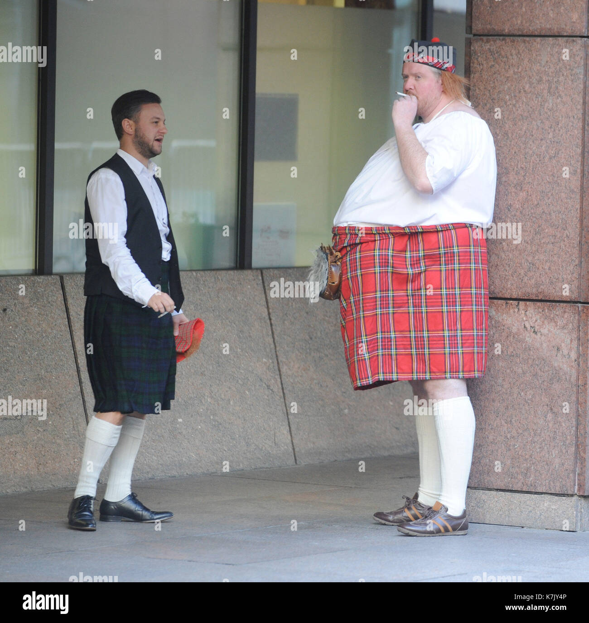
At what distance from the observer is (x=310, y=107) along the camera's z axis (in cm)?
1800

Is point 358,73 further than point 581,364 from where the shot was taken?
Yes

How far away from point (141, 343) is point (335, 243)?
3.38 ft

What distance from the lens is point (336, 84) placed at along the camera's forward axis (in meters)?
18.3

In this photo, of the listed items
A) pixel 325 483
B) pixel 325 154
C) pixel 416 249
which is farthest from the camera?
pixel 325 154

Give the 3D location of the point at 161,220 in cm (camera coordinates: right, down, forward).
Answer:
(-64, -44, 1225)

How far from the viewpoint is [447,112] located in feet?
37.8

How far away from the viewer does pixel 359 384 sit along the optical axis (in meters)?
11.5

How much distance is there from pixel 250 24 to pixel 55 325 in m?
3.26

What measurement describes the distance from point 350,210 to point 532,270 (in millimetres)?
958

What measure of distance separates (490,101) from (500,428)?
155cm

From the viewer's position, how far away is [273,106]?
1752cm

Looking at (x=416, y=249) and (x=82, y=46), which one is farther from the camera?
(x=82, y=46)

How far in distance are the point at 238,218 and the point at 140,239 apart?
5.39m

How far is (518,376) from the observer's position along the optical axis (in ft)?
39.2

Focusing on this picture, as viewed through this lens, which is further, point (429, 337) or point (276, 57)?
point (276, 57)

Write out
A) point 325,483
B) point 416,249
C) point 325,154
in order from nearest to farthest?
point 416,249, point 325,483, point 325,154

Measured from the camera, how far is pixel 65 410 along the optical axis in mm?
14469

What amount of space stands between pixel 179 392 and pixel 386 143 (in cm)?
402

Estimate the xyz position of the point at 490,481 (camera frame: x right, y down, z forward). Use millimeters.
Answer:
(929, 808, 12062)

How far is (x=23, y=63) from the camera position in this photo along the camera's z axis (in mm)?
14867

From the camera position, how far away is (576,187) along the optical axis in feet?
38.5

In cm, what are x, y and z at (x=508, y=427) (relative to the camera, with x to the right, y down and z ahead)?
(101, 55, 1198)
